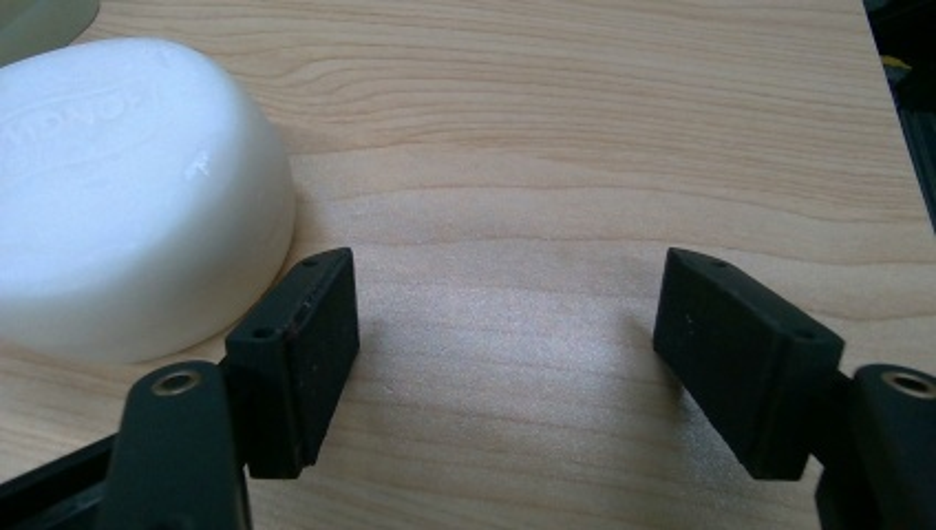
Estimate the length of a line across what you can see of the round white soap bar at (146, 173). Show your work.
Physical span ≈ 6.4 cm
Endpoints: (146, 40), (146, 356)
Apparent span = 356 - 40 = 316 px
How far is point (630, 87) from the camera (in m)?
0.144
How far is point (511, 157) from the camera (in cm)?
13.1
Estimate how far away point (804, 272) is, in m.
0.114
